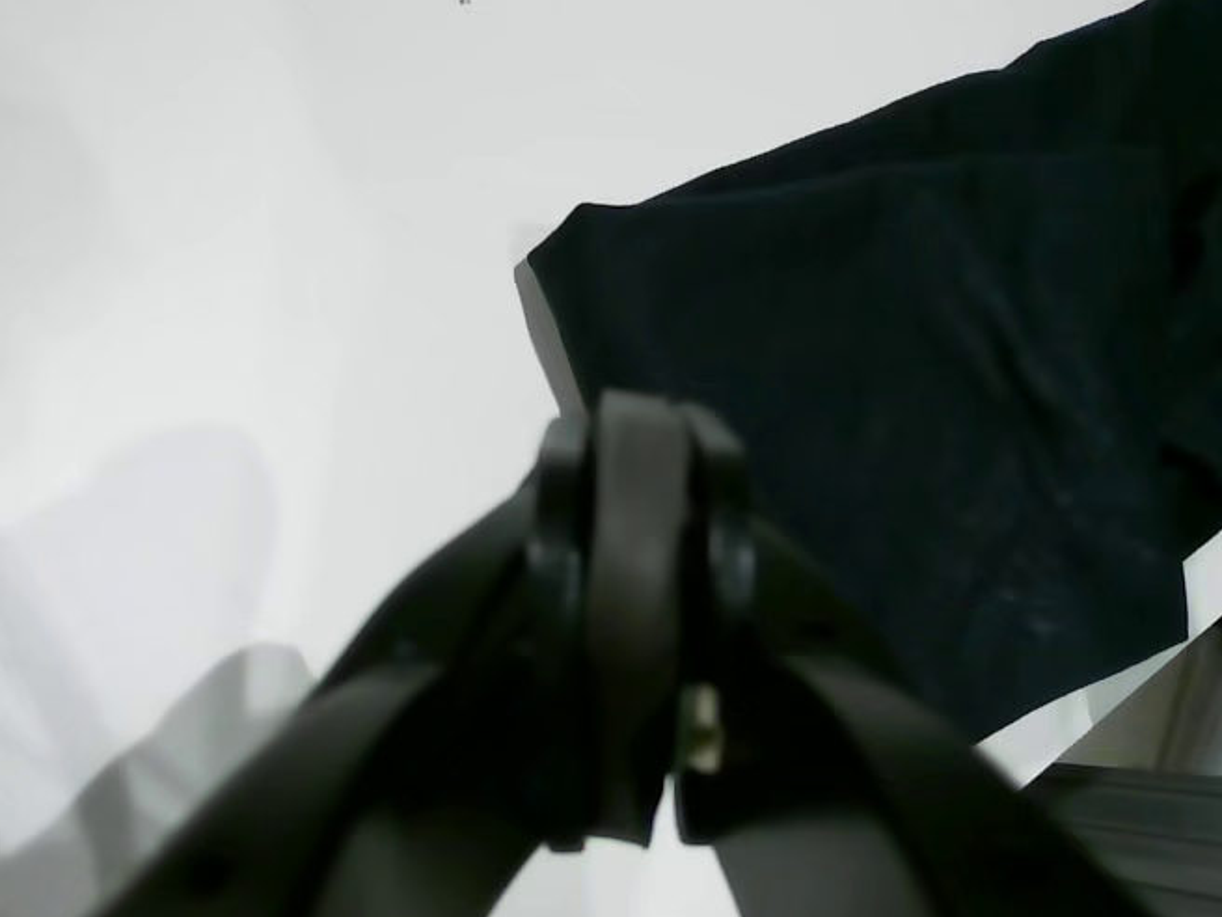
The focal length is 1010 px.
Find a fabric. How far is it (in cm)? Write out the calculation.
Location: (1021, 306)
Edge pixels: (930, 87), (1141, 657)
Apparent size = √((1141 − 930)² + (657 − 87)²) = 608 px
Real size ≈ 23.2 cm
Distance = focal length × real size / apparent size = 1010 × 23.2 / 608 = 38.5 cm
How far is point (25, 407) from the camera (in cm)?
23.3
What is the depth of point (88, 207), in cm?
24.2
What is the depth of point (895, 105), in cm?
36.7
